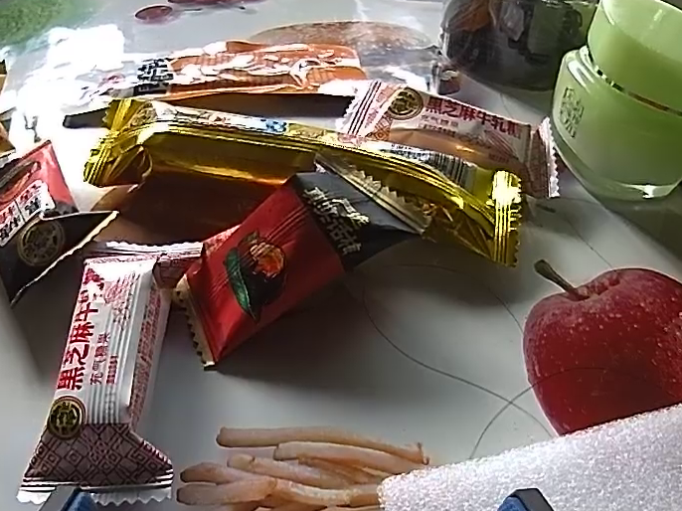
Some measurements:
**Question:** If the picture were gradually cropped from its right side, which of the green jar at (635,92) or the red-and-black packet at (321,223) would survive longer?
A) the red-and-black packet B) the green jar
**Answer:** A

**Question:** If the green jar were moved halfway toward the red-and-black packet at (321,223), would it then be right of the red-and-black packet at (321,223) in the camera's view?
A) yes B) no
**Answer:** A

**Question:** Sorting the green jar and the red-and-black packet at (321,223) by pixel row counted from the top, largest first, which ends up first in the list: the red-and-black packet at (321,223) or the green jar?
A) the red-and-black packet B) the green jar
**Answer:** A

